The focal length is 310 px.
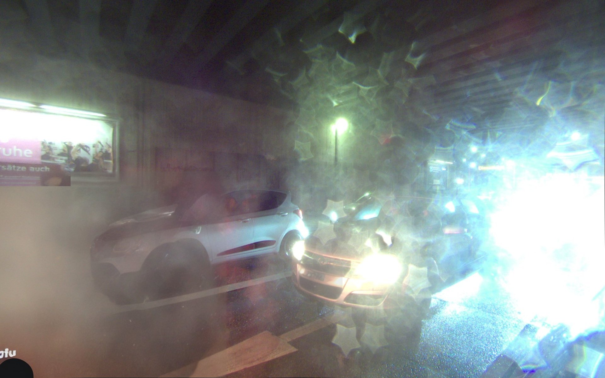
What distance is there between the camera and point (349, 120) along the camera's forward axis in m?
19.5

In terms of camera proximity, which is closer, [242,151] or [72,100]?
[72,100]

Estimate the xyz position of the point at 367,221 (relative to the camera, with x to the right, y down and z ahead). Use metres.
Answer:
(1.15, 0.57, 5.19)

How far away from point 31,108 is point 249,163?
22.9 feet

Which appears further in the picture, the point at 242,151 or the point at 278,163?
the point at 278,163

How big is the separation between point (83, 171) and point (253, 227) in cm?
646

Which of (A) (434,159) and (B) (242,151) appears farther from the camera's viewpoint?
(A) (434,159)

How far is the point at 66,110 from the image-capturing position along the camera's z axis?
8.80 m

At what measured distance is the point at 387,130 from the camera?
22.1 meters

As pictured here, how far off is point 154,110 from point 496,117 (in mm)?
17261

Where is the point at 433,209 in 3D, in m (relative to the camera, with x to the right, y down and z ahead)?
(1.90, 0.33, 4.41)

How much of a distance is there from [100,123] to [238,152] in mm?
4831

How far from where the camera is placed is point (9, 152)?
8.02 meters

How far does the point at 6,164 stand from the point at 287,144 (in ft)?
31.4

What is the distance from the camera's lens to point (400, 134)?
2390 centimetres

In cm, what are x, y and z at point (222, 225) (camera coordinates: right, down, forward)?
(-129, 65, 535)

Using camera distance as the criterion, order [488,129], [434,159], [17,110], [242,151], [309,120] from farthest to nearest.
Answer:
[434,159]
[488,129]
[309,120]
[242,151]
[17,110]

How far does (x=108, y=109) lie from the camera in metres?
9.56

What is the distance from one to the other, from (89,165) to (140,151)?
1.53m

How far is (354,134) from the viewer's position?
58.1 ft

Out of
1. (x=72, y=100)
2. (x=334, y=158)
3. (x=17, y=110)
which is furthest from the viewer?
(x=334, y=158)

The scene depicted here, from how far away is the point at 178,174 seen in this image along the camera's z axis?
1100 centimetres

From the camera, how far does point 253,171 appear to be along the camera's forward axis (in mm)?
13202
